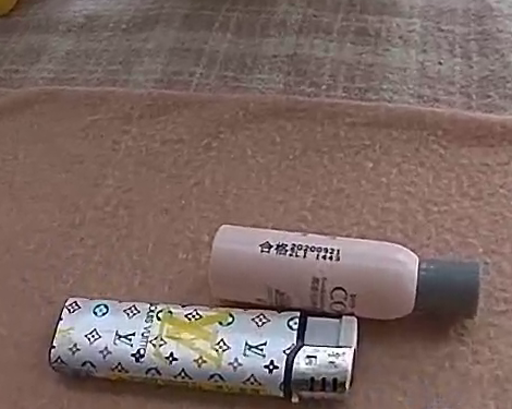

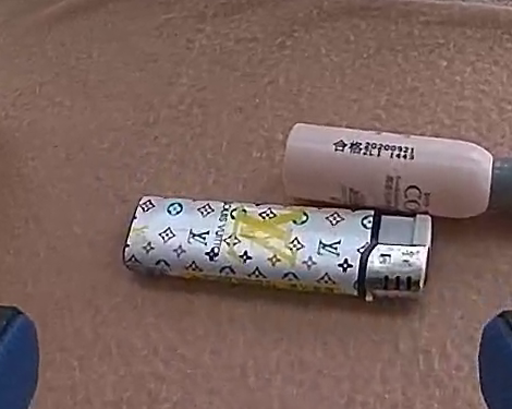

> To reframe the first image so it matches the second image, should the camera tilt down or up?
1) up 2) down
2
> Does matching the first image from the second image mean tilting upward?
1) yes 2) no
1
